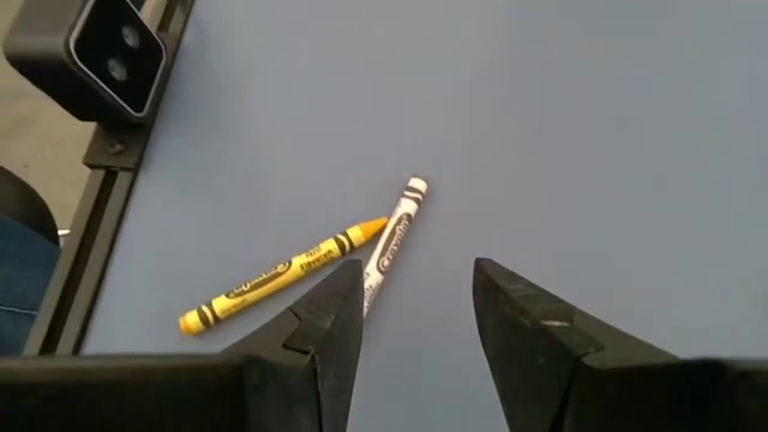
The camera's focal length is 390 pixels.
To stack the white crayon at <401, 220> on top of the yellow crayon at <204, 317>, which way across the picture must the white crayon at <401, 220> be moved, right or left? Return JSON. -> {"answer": "left"}
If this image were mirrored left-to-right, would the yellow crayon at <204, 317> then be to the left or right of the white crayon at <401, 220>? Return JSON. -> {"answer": "right"}
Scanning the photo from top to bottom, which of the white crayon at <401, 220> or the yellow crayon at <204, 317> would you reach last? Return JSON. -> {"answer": "the yellow crayon"}
